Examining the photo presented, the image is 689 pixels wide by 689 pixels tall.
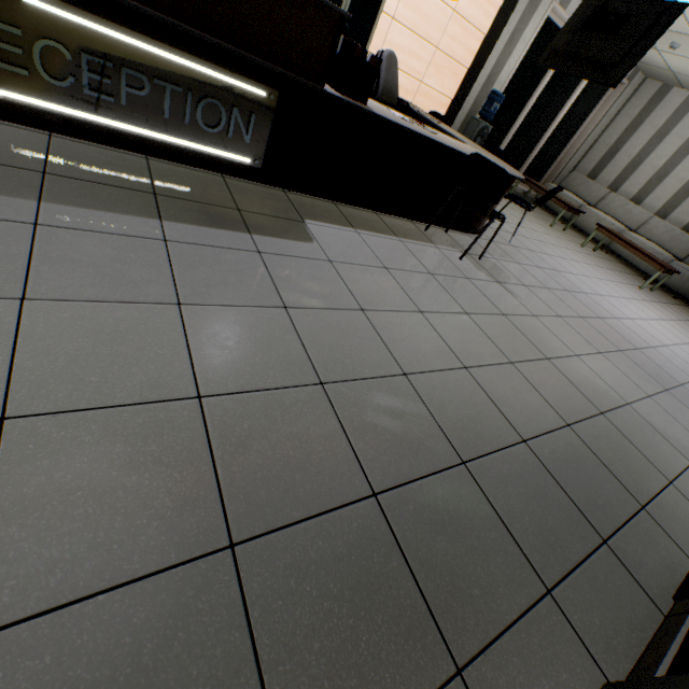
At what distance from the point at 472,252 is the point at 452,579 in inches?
135

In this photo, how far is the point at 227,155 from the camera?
2.53 meters

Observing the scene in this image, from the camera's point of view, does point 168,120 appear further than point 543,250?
No

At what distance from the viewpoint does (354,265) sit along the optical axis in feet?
8.02

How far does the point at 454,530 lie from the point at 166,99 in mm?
2799

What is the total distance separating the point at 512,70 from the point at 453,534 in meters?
8.61

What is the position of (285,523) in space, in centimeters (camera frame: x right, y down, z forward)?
(-18, 54, 103)

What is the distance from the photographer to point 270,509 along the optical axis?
3.42 feet

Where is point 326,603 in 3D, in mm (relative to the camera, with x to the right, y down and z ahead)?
(-48, 698, 929)

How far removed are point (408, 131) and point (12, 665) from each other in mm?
3522

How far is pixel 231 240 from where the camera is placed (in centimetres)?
203

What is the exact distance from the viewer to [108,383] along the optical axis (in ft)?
3.67

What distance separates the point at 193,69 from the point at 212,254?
4.11ft

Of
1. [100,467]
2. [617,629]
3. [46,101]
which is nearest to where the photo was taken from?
[100,467]

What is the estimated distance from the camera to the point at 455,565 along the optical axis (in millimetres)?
1152

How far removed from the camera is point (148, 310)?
4.59ft

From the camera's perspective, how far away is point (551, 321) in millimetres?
3279

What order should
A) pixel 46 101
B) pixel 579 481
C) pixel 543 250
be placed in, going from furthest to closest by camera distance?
pixel 543 250 → pixel 46 101 → pixel 579 481

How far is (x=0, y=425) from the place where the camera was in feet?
3.01

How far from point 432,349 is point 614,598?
1302 millimetres

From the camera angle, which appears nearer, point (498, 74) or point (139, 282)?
point (139, 282)

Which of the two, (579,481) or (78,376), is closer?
(78,376)

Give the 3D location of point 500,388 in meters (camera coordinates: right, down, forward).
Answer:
(0.93, 0.26, 2.06)
